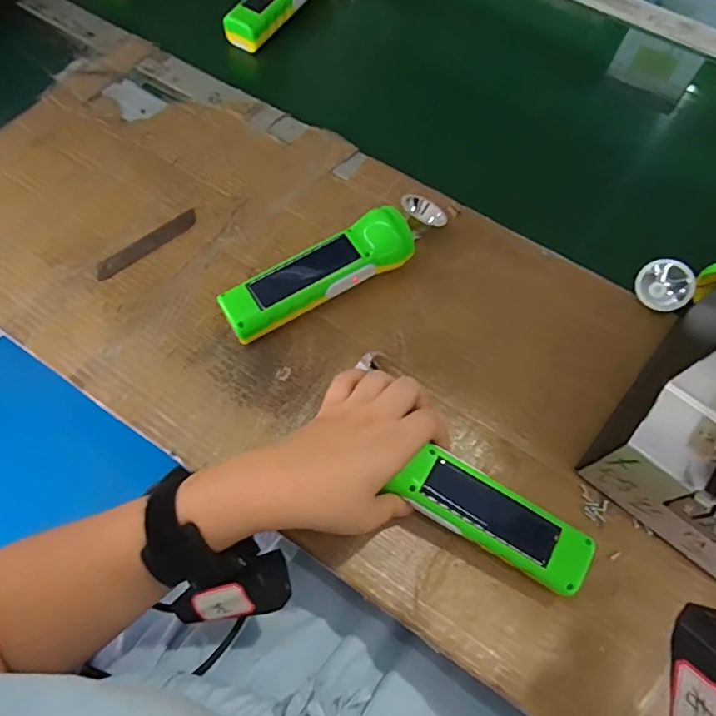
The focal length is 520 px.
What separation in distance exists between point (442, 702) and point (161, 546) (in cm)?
25.7

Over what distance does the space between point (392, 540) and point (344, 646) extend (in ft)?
0.313

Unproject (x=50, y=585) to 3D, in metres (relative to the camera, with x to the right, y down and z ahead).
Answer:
(-0.179, 0.132, 0.300)

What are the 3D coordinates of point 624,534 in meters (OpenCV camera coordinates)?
(0.190, 0.126, 0.368)

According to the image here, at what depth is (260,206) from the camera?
0.484 meters

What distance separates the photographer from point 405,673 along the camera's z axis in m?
0.392

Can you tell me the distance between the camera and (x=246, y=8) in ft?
1.857

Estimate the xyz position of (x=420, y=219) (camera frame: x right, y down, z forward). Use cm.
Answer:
(5.6, -12.4, 46.0)

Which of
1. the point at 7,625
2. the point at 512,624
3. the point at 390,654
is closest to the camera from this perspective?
the point at 7,625

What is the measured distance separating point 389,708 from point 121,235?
1.448 feet

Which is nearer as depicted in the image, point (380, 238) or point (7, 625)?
point (7, 625)

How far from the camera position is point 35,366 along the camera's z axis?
1.269 meters

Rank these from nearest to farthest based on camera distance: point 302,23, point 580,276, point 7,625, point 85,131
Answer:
1. point 7,625
2. point 580,276
3. point 85,131
4. point 302,23

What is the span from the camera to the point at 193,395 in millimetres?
400

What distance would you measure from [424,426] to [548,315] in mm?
187

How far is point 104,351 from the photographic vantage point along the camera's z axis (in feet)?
1.343

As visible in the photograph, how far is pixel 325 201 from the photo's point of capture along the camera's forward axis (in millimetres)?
491

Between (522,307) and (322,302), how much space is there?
176 mm

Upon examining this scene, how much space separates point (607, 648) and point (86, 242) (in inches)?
20.23

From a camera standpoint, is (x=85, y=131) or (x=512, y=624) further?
(x=85, y=131)

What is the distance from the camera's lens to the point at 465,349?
0.437 m

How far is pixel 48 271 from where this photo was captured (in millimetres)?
443

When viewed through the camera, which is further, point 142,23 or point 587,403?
point 142,23
